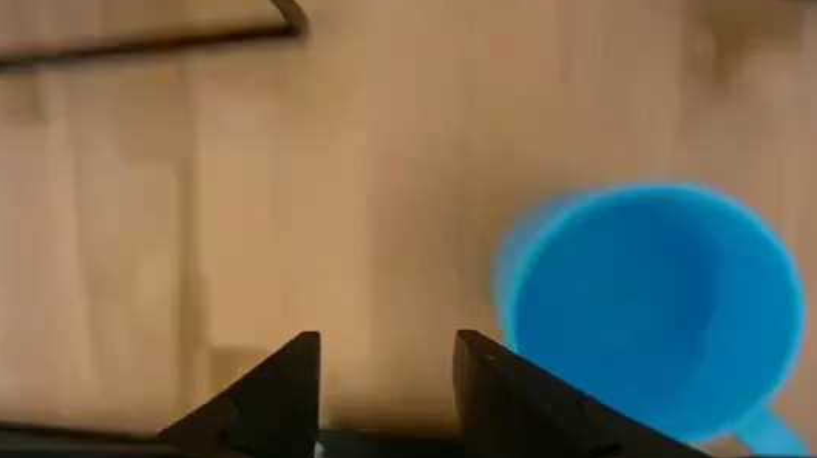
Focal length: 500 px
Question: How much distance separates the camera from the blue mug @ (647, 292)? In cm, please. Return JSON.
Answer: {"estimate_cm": 23.5}

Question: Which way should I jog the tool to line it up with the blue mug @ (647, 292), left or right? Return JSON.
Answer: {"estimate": "right"}

